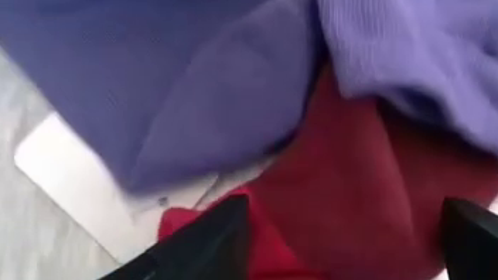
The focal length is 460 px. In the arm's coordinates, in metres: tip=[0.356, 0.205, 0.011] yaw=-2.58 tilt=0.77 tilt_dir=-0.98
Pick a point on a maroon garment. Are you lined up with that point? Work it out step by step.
Maroon garment: pixel (344, 217)
Where the gripper would land, going straight down: (351, 214)
Offset right in the image ≈ -0.002 m
Offset up in the image ≈ -0.002 m
Image right, in the arm's axes = (cos(yaw), sin(yaw)) = (cos(-2.58), sin(-2.58)) = (-0.846, -0.533)
Image up, in the arm's axes = (-sin(yaw), cos(yaw)) = (0.533, -0.846)
Move = offset right × image right + offset up × image up = -0.002 × (-0.846, -0.533) + (-0.002) × (0.533, -0.846) = (0.001, 0.003) m
Goal = tip + move = (0.356, 0.205) + (0.001, 0.003) = (0.357, 0.208) m
Length of the move = √(0.001² + 0.003²) = 0.003 m
Lined up (within 0.02 m)? 0.003 < 0.02, so yes
